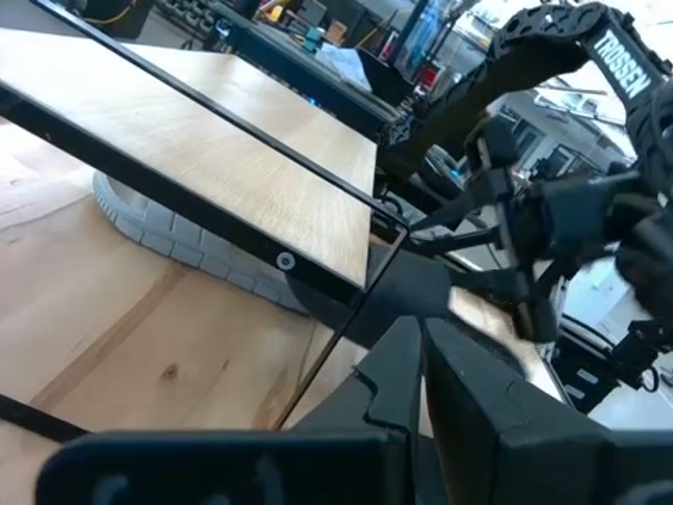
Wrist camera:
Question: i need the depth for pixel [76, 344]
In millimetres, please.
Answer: Approximately 243 mm.

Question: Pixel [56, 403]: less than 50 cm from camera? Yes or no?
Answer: Yes.

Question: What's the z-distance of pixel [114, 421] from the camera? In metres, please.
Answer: Close to 0.221 m.

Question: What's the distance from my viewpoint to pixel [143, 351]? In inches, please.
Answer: Roughly 10.2 in from the viewpoint.

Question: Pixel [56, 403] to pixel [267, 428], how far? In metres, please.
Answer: The distance is about 0.101 m.

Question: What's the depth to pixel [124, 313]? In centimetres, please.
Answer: Depth: 27.2 cm.

